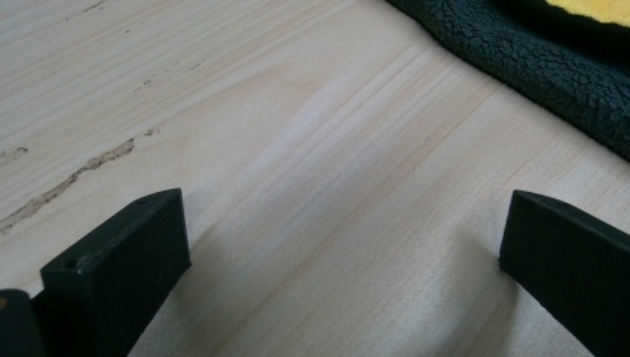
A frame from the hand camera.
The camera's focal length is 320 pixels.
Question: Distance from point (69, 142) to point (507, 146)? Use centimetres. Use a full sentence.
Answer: The vector from point (507, 146) to point (69, 142) has a length of 15.8 centimeters.

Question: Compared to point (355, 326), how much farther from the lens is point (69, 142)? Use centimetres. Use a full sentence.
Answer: The front-to-back separation from point (355, 326) back to point (69, 142) is 2.7 centimeters.

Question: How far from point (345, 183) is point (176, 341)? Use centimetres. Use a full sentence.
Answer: The vector from point (176, 341) to point (345, 183) has a length of 6.8 centimeters.

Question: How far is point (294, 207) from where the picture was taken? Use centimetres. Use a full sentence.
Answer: From the viewpoint of this photo, point (294, 207) is 10.5 centimeters away.

